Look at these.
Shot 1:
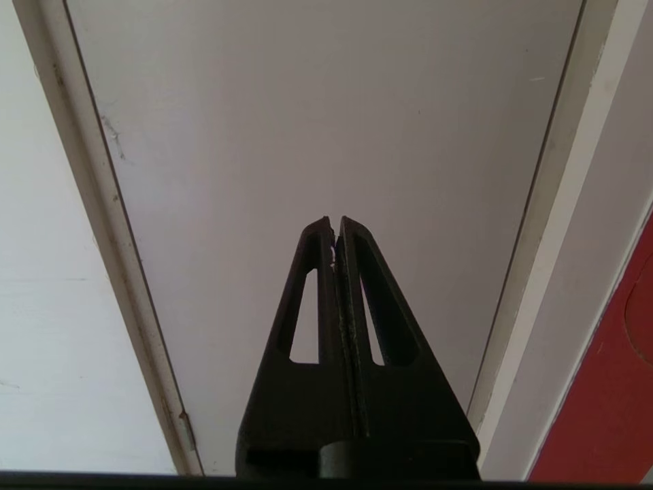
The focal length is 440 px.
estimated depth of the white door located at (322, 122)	0.51 m
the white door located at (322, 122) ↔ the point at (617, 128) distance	0.32 m
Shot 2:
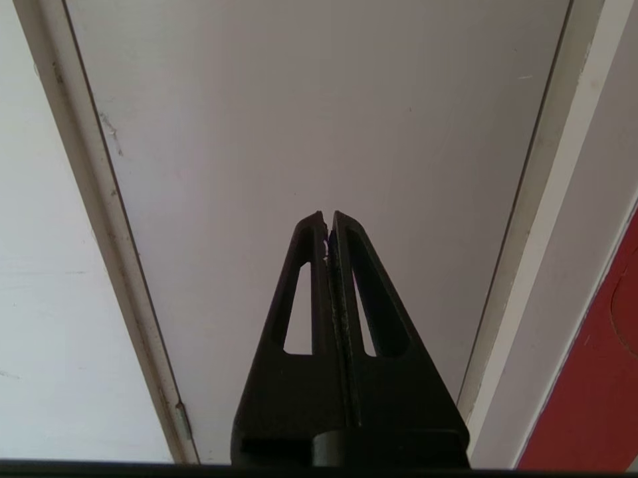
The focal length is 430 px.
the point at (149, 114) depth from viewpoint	0.50 m
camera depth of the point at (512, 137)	0.54 m
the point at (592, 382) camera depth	0.63 m
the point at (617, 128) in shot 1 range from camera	0.49 m
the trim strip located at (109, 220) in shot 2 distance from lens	0.57 m
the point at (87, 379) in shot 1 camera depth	0.69 m
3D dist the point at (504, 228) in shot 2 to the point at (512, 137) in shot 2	0.13 m
